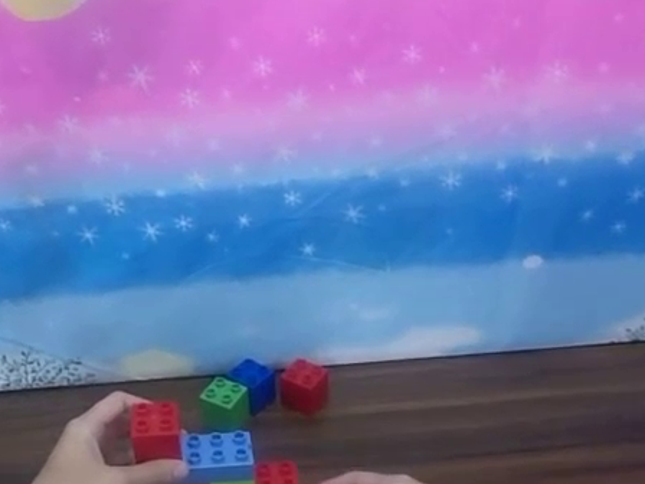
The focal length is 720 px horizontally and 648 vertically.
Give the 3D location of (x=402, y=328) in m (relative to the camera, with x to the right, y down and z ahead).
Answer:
(0.072, 0.092, 0.716)

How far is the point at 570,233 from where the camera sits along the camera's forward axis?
0.694 metres

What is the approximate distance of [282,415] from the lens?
0.661 m

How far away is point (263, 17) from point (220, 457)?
1.157 feet

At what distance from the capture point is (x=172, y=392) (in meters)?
0.683

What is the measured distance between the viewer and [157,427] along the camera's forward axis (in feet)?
1.506

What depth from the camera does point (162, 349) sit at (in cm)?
66.3

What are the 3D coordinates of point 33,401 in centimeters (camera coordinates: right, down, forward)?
(-27.6, 17.1, 65.5)

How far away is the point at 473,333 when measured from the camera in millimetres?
734

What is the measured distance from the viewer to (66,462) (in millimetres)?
425

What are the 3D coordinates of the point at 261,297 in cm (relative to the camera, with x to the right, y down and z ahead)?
(-5.6, 5.6, 66.0)

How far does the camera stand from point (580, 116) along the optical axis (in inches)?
25.01

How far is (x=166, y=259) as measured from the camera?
61.9 centimetres
